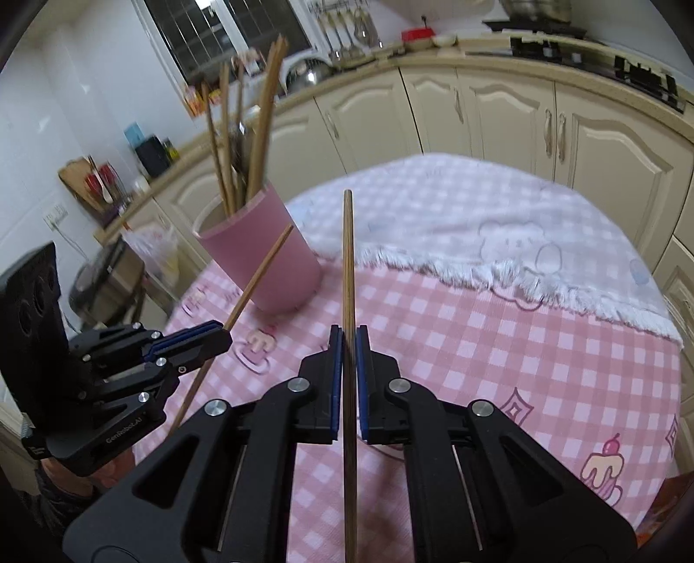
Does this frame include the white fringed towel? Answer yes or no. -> yes
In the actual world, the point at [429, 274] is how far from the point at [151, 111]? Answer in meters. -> about 1.801 m
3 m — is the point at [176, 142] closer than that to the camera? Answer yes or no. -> yes
